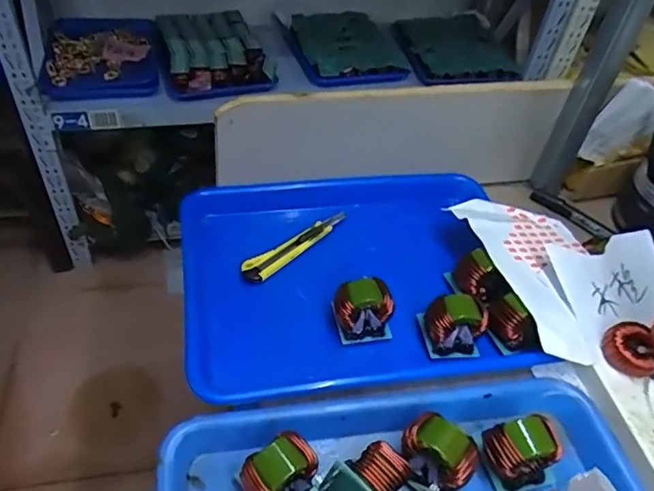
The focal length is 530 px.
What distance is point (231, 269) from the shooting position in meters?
0.504

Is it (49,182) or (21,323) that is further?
(21,323)

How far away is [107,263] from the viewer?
1.471 meters

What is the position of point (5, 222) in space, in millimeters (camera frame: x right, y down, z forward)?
(-885, -63, 1398)

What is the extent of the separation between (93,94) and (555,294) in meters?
1.071

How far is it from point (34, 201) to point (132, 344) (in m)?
0.497

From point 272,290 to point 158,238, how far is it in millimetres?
1053

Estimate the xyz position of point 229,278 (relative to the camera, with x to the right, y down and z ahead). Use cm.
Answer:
(-9.3, 3.2, 49.9)

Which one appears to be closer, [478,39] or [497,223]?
[497,223]

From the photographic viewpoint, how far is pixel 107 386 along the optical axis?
123.7cm

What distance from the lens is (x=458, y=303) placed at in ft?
1.495

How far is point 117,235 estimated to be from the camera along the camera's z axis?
4.714 ft

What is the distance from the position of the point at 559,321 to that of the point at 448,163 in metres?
0.249

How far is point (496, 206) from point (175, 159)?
104.1 centimetres

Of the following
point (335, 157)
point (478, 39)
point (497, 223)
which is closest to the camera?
point (497, 223)

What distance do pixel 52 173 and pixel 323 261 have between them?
0.959 m

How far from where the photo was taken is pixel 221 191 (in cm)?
55.4

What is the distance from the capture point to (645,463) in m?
0.400

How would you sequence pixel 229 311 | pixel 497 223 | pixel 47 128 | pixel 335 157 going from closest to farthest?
1. pixel 229 311
2. pixel 497 223
3. pixel 335 157
4. pixel 47 128

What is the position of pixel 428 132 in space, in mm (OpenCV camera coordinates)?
(113, -126, 597)

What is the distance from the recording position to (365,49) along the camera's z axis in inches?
53.48

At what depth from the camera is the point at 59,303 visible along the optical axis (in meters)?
1.447

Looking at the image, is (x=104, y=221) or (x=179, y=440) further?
(x=104, y=221)
